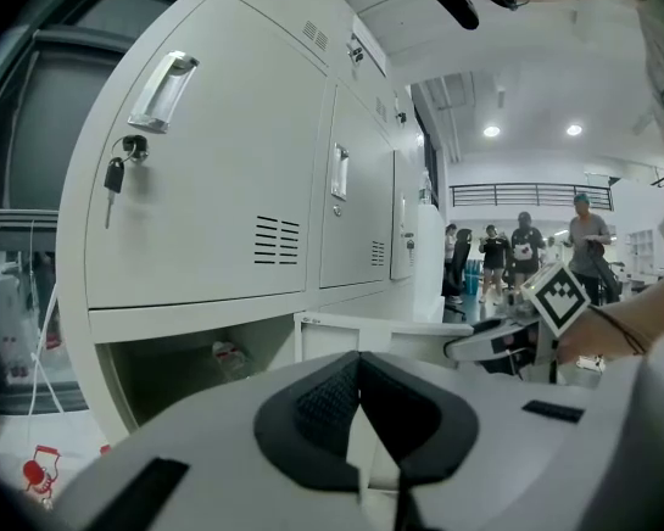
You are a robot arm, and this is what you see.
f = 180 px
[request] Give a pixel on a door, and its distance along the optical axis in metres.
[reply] (374, 333), 0.24 meters
